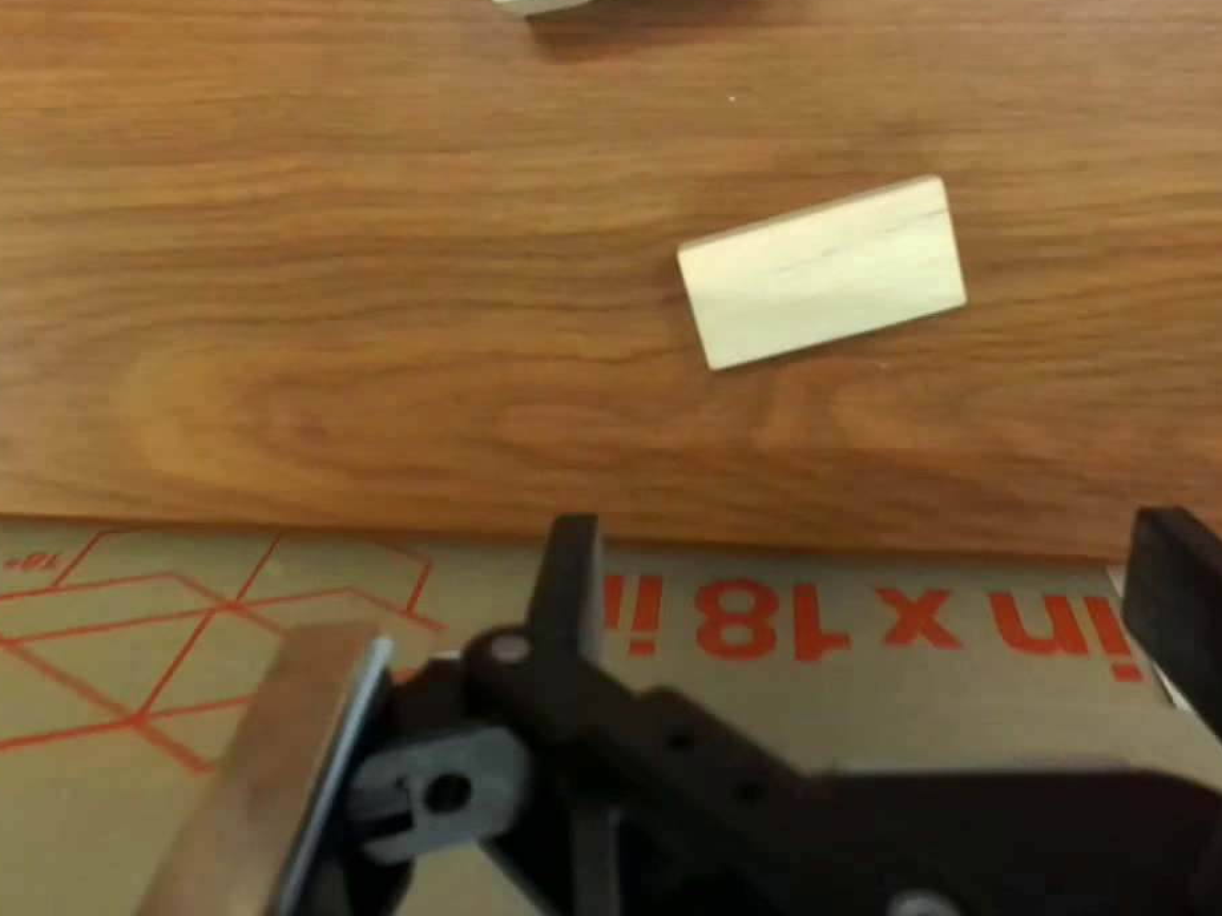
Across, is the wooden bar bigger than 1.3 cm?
Yes.
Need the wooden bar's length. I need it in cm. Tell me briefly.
Best guess, 6.3 cm.
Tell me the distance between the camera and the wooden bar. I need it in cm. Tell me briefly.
Looks like 23.0 cm.
